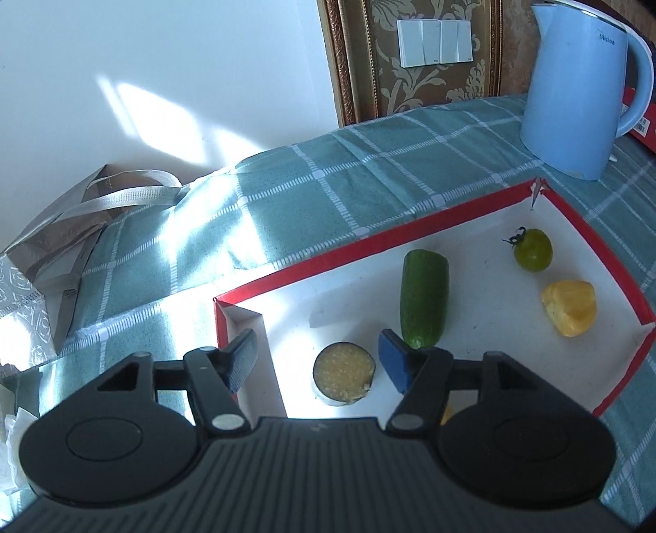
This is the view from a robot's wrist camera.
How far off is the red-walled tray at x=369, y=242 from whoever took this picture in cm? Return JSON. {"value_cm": 22.7}
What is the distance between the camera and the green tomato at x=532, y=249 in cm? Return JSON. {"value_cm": 19.8}
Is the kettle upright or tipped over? The kettle is standing upright.
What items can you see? Cucumber, green tomato, yellow vegetable or fruit, round tan-topped item, red-edged tray, blue kettle, bag, checked cloth, light switches
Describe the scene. A black two-fingered gripper reaches over a white tray with red edges, set on a blue-green checked cloth. The tray holds some produce and a round item with a tan top. A light blue kettle stands behind it, a bag sits to the left, and sunlight falls across the wall and cloth.
